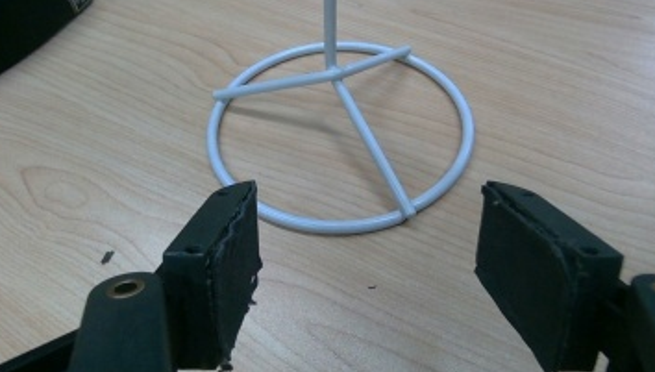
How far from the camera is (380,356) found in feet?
0.458

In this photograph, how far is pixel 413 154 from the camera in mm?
196

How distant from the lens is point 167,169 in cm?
19.7

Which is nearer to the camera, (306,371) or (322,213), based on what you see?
(306,371)

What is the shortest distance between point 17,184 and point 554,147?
10.33 inches

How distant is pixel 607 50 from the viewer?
0.788 ft

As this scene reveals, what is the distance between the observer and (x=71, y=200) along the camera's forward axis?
188 millimetres

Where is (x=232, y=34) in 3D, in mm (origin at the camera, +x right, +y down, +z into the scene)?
(-63, -101, 267)

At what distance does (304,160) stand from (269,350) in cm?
9.0

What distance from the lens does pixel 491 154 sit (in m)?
0.194

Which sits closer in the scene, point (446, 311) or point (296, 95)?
point (446, 311)

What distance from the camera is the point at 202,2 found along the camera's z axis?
29.5cm

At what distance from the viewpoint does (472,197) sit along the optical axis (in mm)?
179

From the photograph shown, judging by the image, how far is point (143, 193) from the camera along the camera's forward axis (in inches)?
7.43

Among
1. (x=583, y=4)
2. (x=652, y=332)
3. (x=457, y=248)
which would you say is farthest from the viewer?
(x=583, y=4)

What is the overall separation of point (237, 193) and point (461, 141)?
0.446 ft

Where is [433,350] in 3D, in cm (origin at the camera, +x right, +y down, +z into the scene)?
(3.7, 5.8, 14.0)

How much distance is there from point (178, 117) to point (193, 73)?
3.9cm

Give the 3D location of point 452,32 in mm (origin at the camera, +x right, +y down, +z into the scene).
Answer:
(81, -100, 258)

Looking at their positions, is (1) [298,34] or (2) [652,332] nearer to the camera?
(2) [652,332]

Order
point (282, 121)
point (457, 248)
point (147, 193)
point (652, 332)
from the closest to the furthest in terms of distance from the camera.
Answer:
point (652, 332), point (457, 248), point (147, 193), point (282, 121)

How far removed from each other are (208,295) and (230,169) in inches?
5.20

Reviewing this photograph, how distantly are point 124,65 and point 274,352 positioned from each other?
0.203 metres
